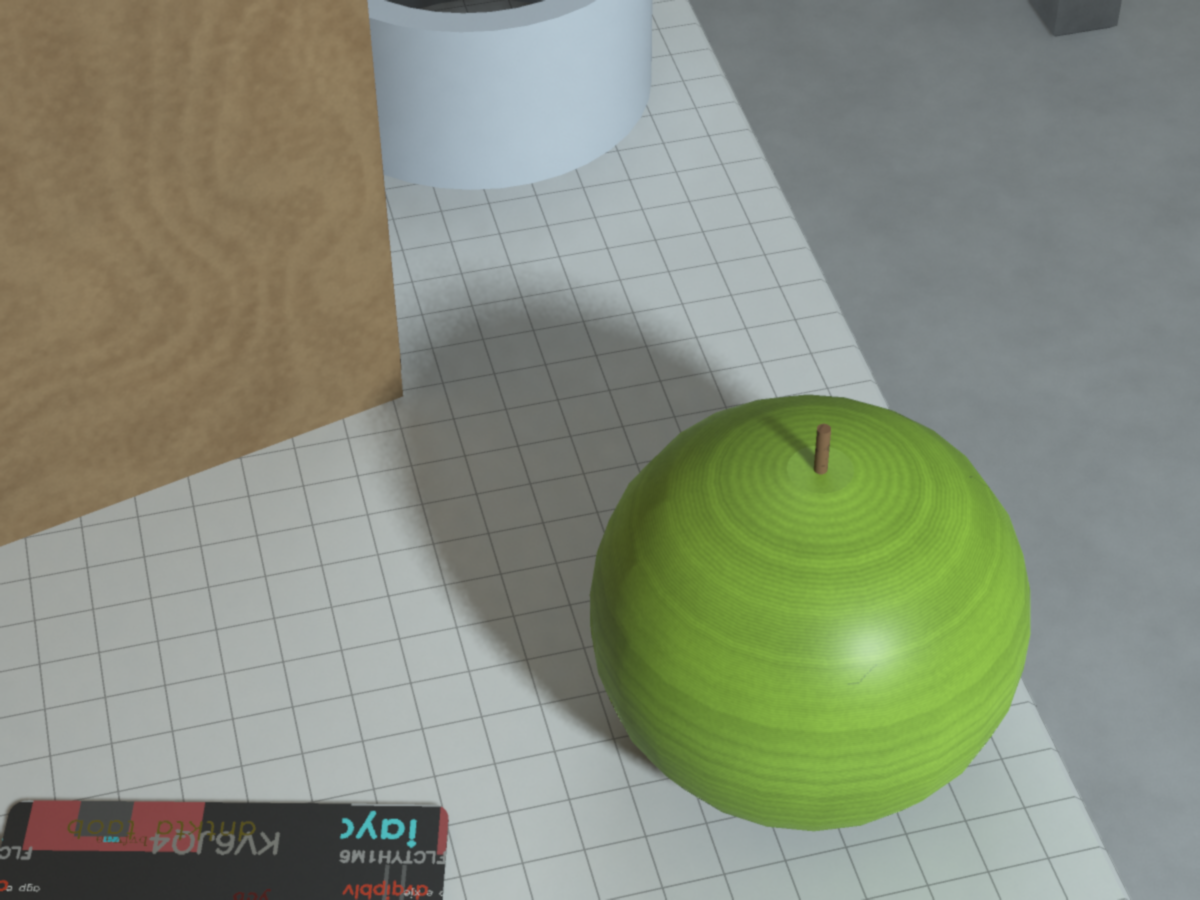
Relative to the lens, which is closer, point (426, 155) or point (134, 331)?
point (134, 331)

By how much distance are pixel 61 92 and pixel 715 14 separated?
145.5cm

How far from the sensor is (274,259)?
19.44 inches

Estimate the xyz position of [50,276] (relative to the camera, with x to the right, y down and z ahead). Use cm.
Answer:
(-11.0, -3.5, 46.8)

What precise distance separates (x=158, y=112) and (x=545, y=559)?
12.6cm

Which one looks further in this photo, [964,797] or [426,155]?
[426,155]

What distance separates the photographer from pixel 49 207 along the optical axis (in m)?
0.46

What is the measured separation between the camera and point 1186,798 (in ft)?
4.33

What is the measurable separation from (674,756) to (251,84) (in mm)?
156

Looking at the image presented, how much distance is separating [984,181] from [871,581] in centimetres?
134.0

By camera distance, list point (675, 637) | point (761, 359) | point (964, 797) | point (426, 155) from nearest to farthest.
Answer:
point (675, 637)
point (964, 797)
point (761, 359)
point (426, 155)

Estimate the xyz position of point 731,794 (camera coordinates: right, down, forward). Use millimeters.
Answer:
(24, 62, 423)

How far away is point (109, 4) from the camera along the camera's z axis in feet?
1.42

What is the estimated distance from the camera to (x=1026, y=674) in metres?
1.38

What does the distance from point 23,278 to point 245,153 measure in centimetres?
5.1

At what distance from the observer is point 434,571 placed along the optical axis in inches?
19.76

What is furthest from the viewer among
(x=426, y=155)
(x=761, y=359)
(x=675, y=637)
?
(x=426, y=155)

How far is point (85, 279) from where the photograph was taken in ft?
1.55

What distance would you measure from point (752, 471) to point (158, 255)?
13.9 centimetres

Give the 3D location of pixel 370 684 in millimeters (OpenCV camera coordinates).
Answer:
(-47, 48, 480)

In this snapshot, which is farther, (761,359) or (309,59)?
(761,359)

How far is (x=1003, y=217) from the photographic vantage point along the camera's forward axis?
1678mm

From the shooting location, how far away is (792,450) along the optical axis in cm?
42.0
